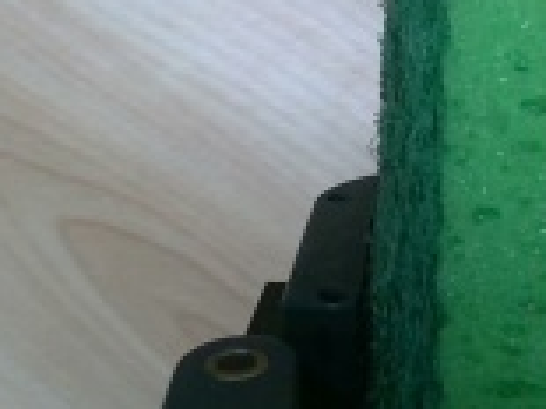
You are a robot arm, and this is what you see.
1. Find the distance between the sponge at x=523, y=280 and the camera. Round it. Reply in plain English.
The camera is 0.06 m from the sponge at x=523, y=280.
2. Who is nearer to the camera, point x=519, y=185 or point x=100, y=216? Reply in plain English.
Point x=519, y=185, I think.
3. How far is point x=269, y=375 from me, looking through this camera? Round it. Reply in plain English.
Looks like 0.07 m.
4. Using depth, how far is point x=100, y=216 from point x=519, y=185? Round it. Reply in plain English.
About 0.16 m.
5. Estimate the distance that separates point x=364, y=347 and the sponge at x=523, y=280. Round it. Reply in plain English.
Estimated: 0.02 m.
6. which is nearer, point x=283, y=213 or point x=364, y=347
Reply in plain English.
Point x=364, y=347 is the nearer one.
